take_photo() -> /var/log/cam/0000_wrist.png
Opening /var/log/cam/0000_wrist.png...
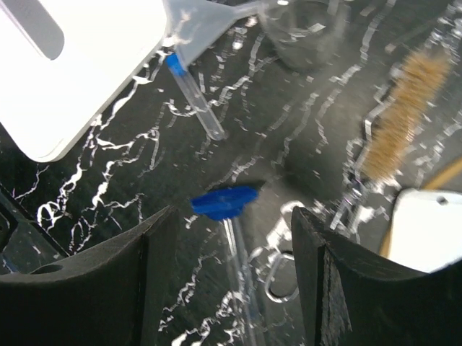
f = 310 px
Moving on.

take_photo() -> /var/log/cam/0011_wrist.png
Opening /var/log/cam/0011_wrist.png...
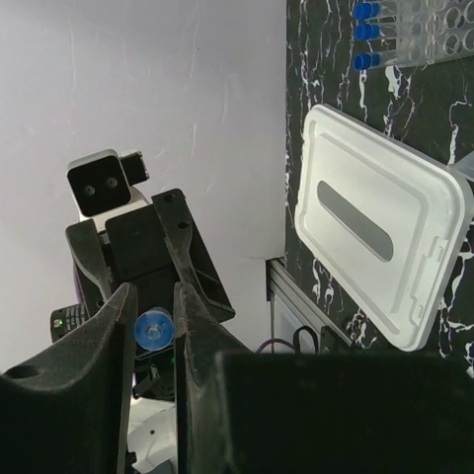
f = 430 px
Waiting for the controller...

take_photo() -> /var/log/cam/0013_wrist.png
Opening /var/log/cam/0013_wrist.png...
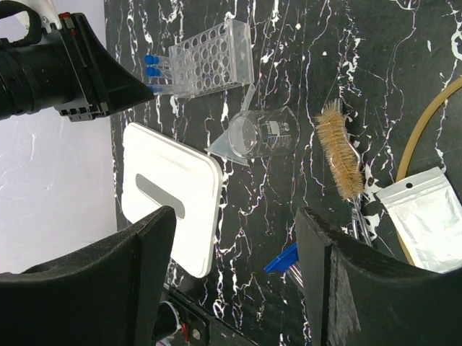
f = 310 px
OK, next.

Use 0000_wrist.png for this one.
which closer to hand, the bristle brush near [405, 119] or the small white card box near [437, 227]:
bristle brush
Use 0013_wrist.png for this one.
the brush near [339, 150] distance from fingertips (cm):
18.5
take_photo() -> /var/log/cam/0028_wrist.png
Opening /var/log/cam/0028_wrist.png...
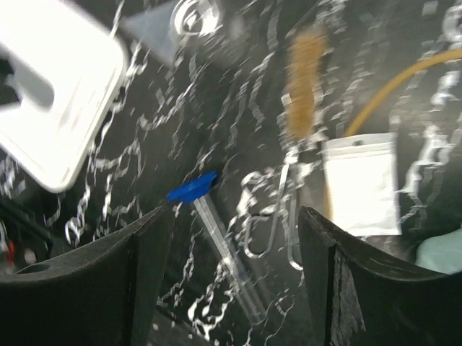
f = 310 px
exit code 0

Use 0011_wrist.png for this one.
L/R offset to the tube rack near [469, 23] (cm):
right: 24.4
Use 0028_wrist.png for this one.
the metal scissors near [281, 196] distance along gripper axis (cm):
10.7
